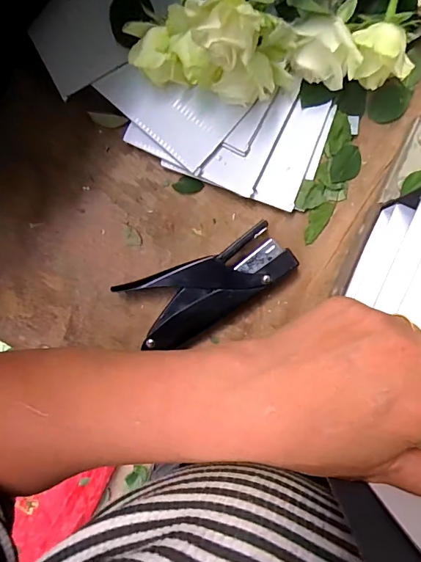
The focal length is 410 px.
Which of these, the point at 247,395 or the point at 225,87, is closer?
the point at 247,395

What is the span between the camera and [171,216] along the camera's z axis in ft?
1.189

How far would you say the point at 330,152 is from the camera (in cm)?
35.0

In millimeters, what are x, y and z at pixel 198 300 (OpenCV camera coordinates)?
(-10, 16, 342)

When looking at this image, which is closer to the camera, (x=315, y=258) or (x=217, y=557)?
(x=217, y=557)

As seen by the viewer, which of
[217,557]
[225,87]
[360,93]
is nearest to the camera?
[217,557]

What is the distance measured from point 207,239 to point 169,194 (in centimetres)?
5.2

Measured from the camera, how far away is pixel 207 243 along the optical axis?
363mm

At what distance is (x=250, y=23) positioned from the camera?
26.1 cm

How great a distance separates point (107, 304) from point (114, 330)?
0.97 inches

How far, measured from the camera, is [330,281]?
353mm

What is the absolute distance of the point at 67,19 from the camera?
344mm

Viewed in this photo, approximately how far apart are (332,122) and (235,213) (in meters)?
0.112

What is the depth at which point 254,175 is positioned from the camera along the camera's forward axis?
1.137ft

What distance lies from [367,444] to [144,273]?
24.5 centimetres

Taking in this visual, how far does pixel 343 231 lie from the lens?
0.354 m

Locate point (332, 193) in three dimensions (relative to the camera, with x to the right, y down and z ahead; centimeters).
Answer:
(10.6, -7.6, 35.6)

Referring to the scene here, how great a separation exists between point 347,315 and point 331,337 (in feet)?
0.045

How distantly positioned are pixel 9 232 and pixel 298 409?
12.12 inches

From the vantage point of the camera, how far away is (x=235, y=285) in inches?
13.26

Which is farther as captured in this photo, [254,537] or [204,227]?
[204,227]

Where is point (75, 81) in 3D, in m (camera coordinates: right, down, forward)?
(-0.115, -0.169, 0.347)

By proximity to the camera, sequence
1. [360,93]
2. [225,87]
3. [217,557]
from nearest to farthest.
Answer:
[217,557] → [225,87] → [360,93]
